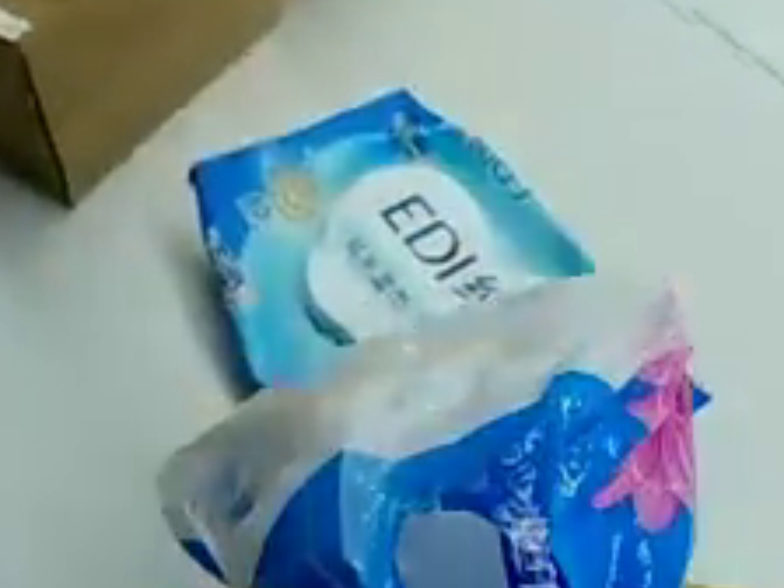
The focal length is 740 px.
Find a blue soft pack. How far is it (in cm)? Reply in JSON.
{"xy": [355, 225], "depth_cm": 25.6}
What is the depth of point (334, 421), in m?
0.084
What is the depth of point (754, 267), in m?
0.328
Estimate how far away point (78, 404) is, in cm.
23.3
